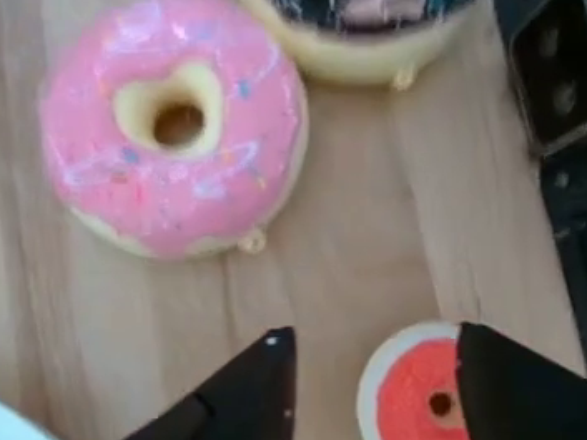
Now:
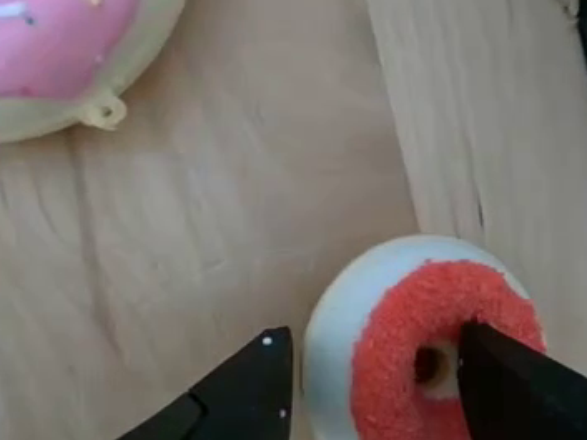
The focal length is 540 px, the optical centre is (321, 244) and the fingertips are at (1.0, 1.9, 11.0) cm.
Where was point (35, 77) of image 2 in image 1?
[225, 227]
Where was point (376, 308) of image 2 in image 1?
[398, 364]
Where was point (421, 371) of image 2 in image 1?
[436, 408]
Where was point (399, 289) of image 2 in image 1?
[416, 353]
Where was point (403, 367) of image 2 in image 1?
[416, 402]
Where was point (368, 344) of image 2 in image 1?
[389, 385]
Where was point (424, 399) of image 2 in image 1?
[437, 426]
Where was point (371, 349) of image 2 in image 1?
[391, 389]
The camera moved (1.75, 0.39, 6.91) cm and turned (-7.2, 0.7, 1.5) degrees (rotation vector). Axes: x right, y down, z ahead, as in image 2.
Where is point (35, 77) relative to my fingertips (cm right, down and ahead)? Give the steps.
In image 1: (225, 227)
Lens distortion: small
With the camera's turn undone = (225, 227) rotated by (7.2, -0.7, -1.5) degrees = (216, 161)
Parallax in x = 216 - 35 = 181 px
Pixels from centre = 216 - 321 = -105 px
Depth = (focal length × move right - pixels from centre × move ahead) / parallax = (540 × 1.75 - (-105) × 6.91) / 181 = (945 - (-725.55)) / 181 = 1670.55 / 181 = 9.2 cm
Right of the camera = (x - centre x) × depth / focal length = (35 - 321) × 9.2 / 540 = -4.9 cm
Down from the camera = (y - centre y) × depth / focal length = (77 - 244) × 9.2 / 540 = -2.8 cm
From the fingertips = (right, down, depth) - fingertips = (-4.9, -2.8, 9.2) - (1.0, 1.9, 11.0) = (-5.9, -4.7, -1.8) cm
If I closed now, would that point be between the fingertips? no
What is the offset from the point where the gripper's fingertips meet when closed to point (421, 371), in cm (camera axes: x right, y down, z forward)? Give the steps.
In image 1: (436, 408)
Lens distortion: small
With the camera's turn undone = (436, 408) rotated by (7.2, -0.7, -1.5) degrees = (429, 333)
Parallax in y = 333 - 371 = -38 px
Pixels from centre = 333 - 244 = 89 px
Depth = (focal length × move down - pixels from centre × move ahead) / parallax = (540 × 0.39 - 89 × 6.91) / (-38) = (210.6 - 614.99) / (-38) = -404.39 / (-38) = 10.6 cm
Right of the camera = (x - centre x) × depth / focal length = (421 - 321) × 10.6 / 540 = 2.0 cm
Down from the camera = (y - centre y) × depth / focal length = (371 - 244) × 10.6 / 540 = 2.5 cm
From the fingertips = (right, down, depth) - fingertips = (2.0, 2.5, 10.6) - (1.0, 1.9, 11.0) = (1.0, 0.6, -0.4) cm
If I closed now, would that point be between the fingertips? yes
